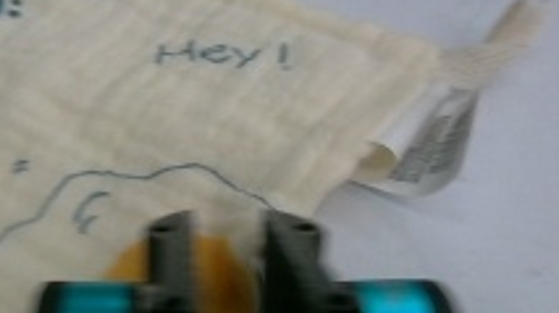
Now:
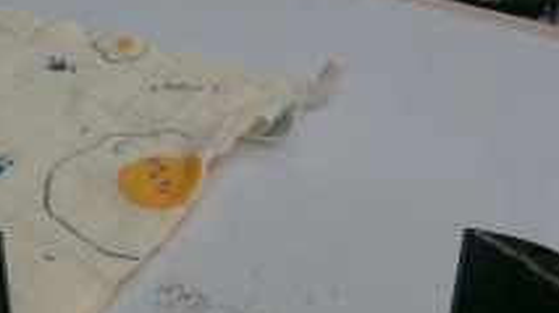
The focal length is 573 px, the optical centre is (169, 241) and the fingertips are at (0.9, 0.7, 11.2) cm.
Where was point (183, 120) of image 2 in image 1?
[218, 140]
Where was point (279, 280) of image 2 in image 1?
out of view
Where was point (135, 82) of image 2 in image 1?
[126, 42]
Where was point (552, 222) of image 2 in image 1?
out of view
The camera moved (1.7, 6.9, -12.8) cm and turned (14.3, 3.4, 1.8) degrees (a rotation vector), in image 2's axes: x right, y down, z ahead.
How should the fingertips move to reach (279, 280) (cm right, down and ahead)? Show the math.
Match in image 1: out of view, so can't triangulate
Depth by eye ≈ 19.4 cm
Right of the camera = (x - centre x) × depth / focal length = (279 - 169) × 19.4 / 573 = 3.7 cm
Down from the camera = (y - centre y) × depth / focal length = (280 - 241) × 19.4 / 573 = 1.3 cm
From the fingertips = (right, down, depth) - fingertips = (3.7, 1.3, 19.4) - (0.9, 0.7, 11.2) = (2.8, 0.6, 8.2) cm
Is that point where the fingertips would close? no
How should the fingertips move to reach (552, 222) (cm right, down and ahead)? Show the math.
Match in image 1: out of view, so can't triangulate
Depth by eye ≈ 22.0 cm
Right of the camera = (x - centre x) × depth / focal length = (552 - 169) × 22.0 / 573 = 14.7 cm
Down from the camera = (y - centre y) × depth / focal length = (222 - 241) × 22.0 / 573 = -0.7 cm
From the fingertips = (right, down, depth) - fingertips = (14.7, -0.7, 22.0) - (0.9, 0.7, 11.2) = (13.8, -1.4, 10.8) cm
Is that point where the fingertips would close? no
